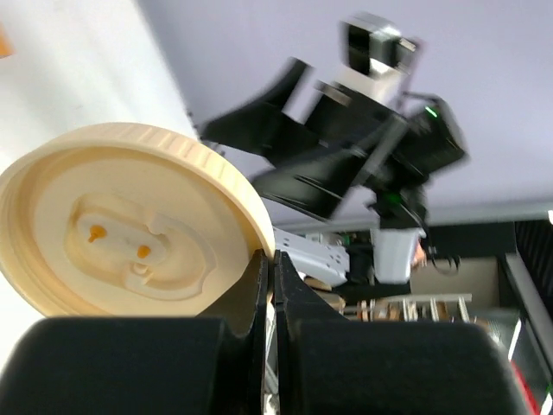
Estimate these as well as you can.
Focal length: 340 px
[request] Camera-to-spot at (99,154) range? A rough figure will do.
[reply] ~12 cm
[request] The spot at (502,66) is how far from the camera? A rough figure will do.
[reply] ~62 cm
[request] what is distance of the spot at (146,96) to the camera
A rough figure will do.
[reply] ~59 cm
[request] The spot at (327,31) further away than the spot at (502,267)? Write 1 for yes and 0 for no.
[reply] 0
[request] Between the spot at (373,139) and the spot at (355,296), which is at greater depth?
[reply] the spot at (355,296)
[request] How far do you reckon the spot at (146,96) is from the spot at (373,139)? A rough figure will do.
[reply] ~47 cm
